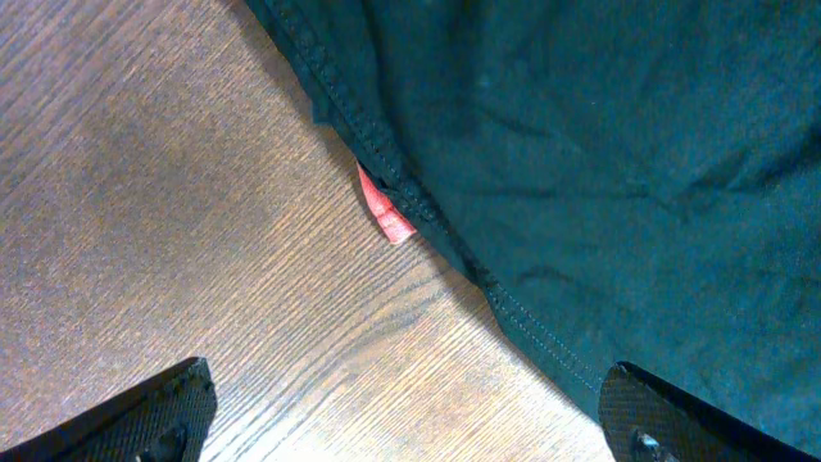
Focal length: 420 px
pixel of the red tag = (x=386, y=212)
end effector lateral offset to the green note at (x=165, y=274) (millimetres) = Green note not found
